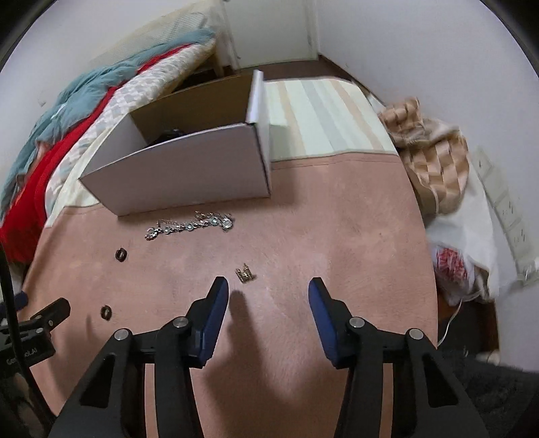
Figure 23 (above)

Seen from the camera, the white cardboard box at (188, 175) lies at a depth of 14.7 centimeters.
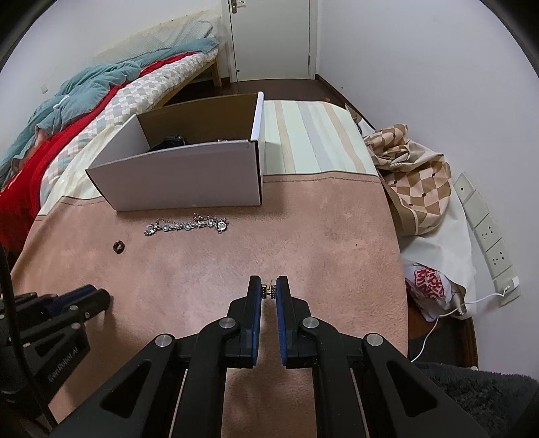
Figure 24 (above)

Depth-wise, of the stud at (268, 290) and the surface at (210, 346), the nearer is the surface at (210, 346).
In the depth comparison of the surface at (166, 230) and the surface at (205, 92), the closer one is the surface at (166, 230).
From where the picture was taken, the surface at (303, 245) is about 16.9 centimeters away.
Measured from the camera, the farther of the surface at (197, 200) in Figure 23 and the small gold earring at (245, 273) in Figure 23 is the surface at (197, 200) in Figure 23.
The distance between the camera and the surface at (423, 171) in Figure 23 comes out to 46.1 centimeters.
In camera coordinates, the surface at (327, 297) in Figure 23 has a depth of 9.2 centimeters.
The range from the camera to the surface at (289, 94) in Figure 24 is 151.5 centimeters.
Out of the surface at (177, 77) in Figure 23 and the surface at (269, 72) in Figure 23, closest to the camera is the surface at (177, 77) in Figure 23.
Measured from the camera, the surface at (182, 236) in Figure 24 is 17.8 centimeters away.
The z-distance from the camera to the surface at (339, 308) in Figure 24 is 13.8 centimeters.
